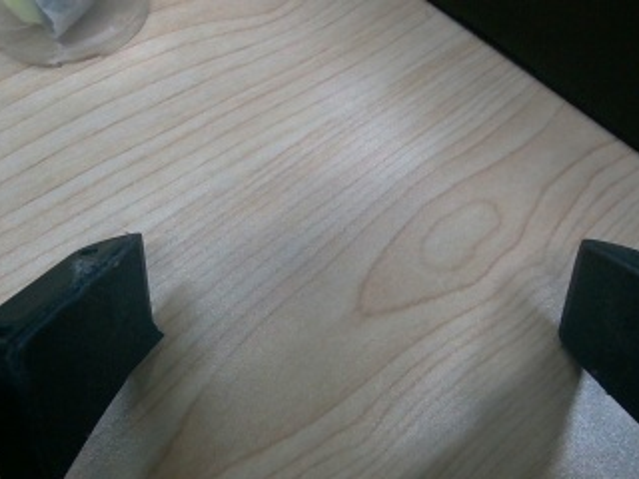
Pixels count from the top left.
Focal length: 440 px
**Question:** Camera distance of the surface at (436, 344)?
1. 0.095 m
2. 0.049 m
**Answer:** 1

**Question:** Which is nearest the camera out of the surface at (318, 346) and the surface at (354, 118)?
1. the surface at (354, 118)
2. the surface at (318, 346)
**Answer:** 2

**Question:** So how far away from us is the surface at (110, 282) in this picture?
1. 0.034 m
2. 0.073 m
3. 0.016 m
4. 0.153 m
**Answer:** 2

**Question:** What's the camera's distance to the surface at (540, 88)?
1. 0.127 m
2. 0.197 m
**Answer:** 1

**Question:** Is the surface at (500, 132) at less than 0.08 m from the camera?
1. No
2. Yes
**Answer:** 1

